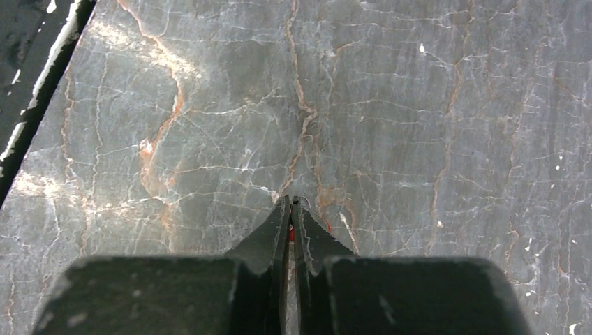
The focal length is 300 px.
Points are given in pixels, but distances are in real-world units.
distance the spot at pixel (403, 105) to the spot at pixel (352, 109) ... 0.032m
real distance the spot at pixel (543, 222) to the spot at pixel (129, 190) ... 0.258m
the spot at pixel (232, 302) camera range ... 0.031m
